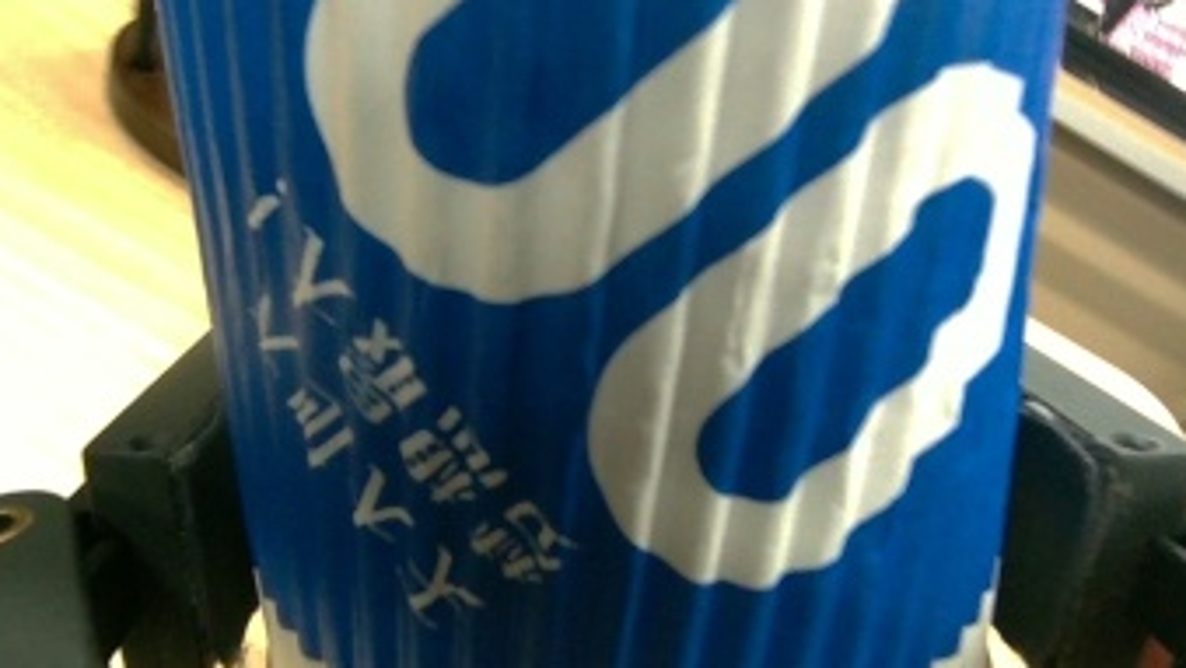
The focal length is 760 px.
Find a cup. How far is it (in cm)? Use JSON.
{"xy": [617, 288], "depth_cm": 4.5}
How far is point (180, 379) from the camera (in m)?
0.074
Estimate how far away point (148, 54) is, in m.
0.217
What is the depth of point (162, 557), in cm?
6.6
